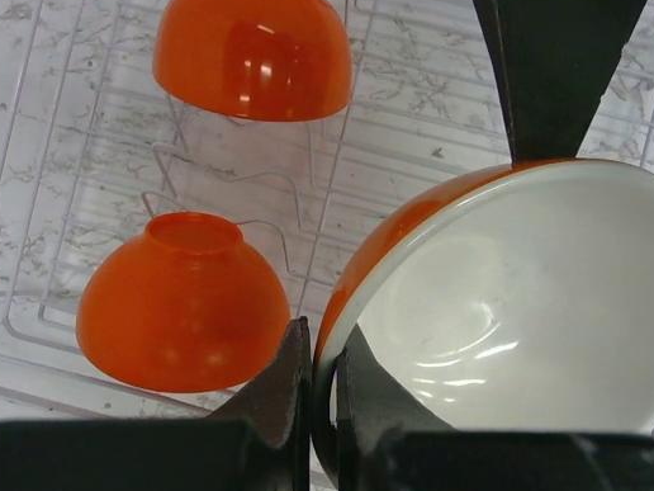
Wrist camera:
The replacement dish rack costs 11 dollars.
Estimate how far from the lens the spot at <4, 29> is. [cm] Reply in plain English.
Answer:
It's about 36.9 cm away.
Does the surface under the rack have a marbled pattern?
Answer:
Yes, the surface under the rack has a marbled pattern.
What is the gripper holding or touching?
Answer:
The rim of a bowl
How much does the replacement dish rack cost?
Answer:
The replacement dish rack costs 11 dollars.
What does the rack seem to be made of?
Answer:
The rack seems to be made of coated wire.
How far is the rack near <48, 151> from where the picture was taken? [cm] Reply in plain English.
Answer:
It's 36.3 cm away.
